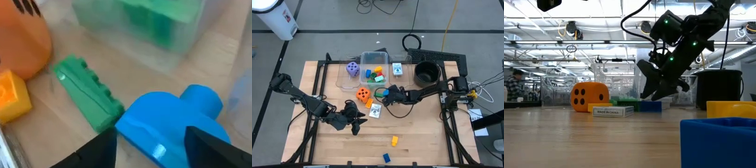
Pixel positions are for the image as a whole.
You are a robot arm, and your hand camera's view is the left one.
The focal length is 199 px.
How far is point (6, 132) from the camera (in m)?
0.151
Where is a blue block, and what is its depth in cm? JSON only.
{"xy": [170, 133], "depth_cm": 11.0}
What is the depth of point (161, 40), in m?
0.165
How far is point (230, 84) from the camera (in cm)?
14.8
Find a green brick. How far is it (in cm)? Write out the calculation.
Pixel: (88, 93)
Endpoints: (74, 102), (100, 83)
Apparent size = √((100 - 74)² + (102 - 83)²) = 32 px
Real size ≈ 2.1 cm
Distance = focal length × real size / apparent size = 199 × 2.1 / 32 = 13.1 cm
